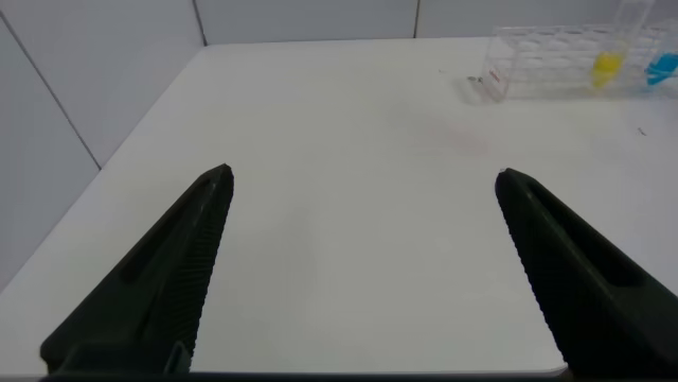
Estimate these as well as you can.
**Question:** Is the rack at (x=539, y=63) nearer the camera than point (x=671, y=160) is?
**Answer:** No.

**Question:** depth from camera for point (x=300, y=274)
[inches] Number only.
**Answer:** 10.2

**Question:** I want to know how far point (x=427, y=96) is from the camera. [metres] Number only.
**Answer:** 0.456

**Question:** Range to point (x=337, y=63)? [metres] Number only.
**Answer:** 0.541

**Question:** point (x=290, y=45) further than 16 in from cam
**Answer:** Yes.

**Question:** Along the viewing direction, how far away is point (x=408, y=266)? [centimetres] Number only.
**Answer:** 26.1

